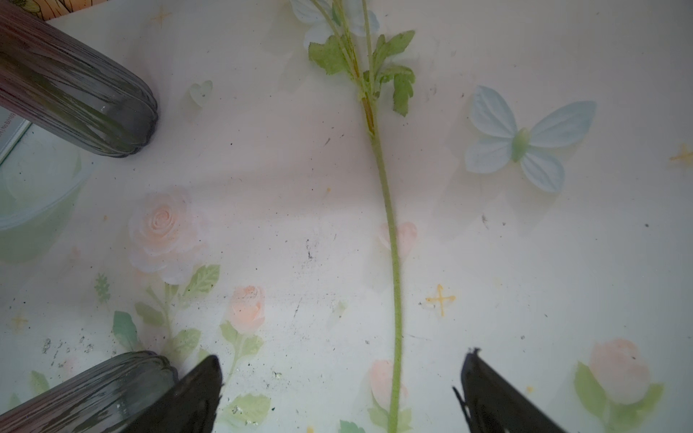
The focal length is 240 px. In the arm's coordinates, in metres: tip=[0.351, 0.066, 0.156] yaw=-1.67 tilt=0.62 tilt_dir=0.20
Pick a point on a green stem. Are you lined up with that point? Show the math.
Green stem: pixel (393, 244)
Spot straight below the gripper: (371, 301)
Gap right in the image: about 0.022 m
Gap up in the image: about 0.051 m
Image right, in the arm's axes = (cos(yaw), sin(yaw)) = (cos(-1.67), sin(-1.67)) = (-0.099, -0.995)
Image up, in the arm's axes = (-sin(yaw), cos(yaw)) = (0.995, -0.099)
Move = gap right * image right + gap up * image up = 0.022 * (-0.099, -0.995) + 0.051 * (0.995, -0.099) = (0.049, -0.027) m
Goal = tip + move = (0.351, 0.066) + (0.049, -0.027) = (0.400, 0.039) m
Distance to move = sqrt(0.049^2 + (-0.027)^2) = 0.056 m
Lined up (within 0.02 m)? 0.056 >= 0.02, so no
